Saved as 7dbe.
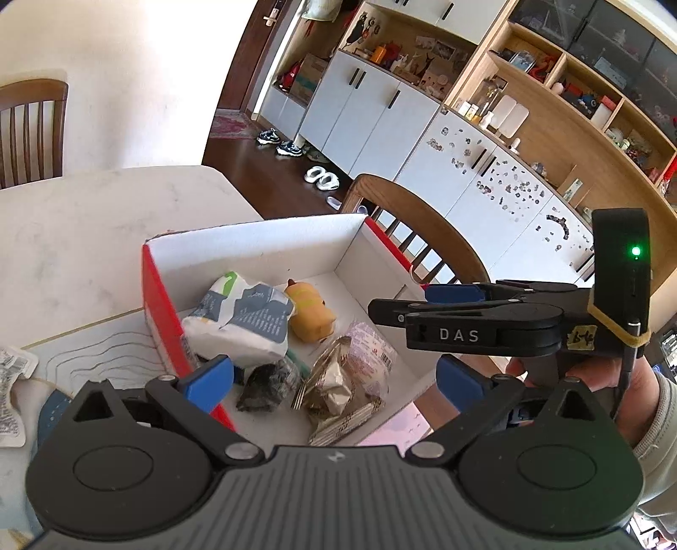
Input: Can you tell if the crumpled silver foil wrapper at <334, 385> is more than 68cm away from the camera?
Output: no
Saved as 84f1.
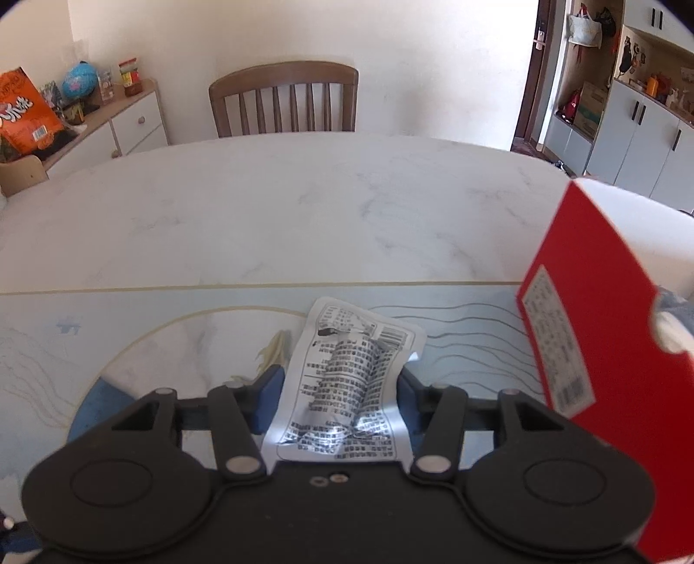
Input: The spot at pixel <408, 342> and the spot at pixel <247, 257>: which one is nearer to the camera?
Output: the spot at pixel <408, 342>
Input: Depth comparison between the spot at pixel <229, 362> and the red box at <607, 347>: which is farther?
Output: the spot at pixel <229, 362>
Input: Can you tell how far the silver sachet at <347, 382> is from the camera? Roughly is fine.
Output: approximately 14cm
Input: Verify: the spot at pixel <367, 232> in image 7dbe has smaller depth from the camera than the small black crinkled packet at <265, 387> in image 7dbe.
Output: no
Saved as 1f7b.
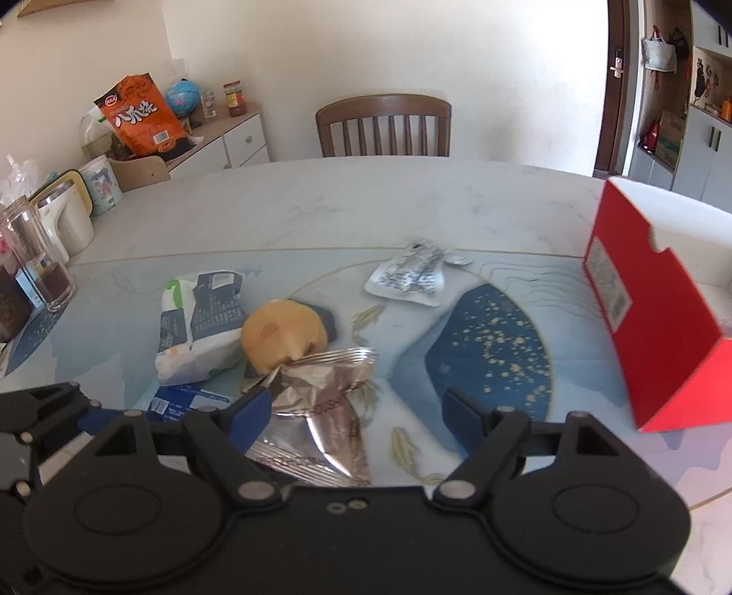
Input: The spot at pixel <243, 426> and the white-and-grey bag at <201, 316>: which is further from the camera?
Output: the white-and-grey bag at <201, 316>
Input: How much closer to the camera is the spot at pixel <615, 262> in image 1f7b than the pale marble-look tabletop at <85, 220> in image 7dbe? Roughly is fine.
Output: 8cm
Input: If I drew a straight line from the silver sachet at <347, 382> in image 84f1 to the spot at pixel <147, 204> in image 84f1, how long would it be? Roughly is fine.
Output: approximately 32cm
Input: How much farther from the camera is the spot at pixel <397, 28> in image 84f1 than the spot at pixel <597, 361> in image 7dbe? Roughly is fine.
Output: 60cm
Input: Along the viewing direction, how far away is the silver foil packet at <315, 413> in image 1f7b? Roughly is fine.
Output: approximately 19cm
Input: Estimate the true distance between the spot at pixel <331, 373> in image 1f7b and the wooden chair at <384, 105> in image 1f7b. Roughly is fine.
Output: approximately 106cm
